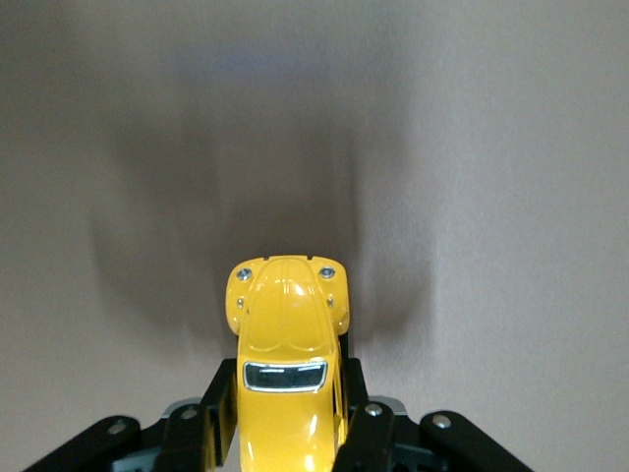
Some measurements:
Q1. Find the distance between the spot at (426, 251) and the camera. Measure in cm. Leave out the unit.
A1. 15.2

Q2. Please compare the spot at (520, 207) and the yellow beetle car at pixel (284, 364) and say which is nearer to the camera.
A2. yellow beetle car at pixel (284, 364)

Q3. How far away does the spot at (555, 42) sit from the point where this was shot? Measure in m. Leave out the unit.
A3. 0.135

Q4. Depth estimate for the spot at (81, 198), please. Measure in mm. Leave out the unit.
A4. 155

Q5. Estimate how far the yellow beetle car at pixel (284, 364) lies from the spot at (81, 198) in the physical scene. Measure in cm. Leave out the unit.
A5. 10.9

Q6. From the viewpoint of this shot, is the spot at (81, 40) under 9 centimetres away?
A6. no

